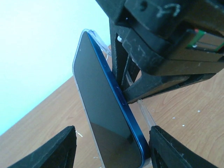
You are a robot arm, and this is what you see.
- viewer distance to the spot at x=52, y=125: 42 cm
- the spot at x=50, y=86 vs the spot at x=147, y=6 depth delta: 51 cm
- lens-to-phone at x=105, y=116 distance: 13 cm
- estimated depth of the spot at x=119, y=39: 9 cm
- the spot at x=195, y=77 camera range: 8 cm
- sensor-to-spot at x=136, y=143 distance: 9 cm
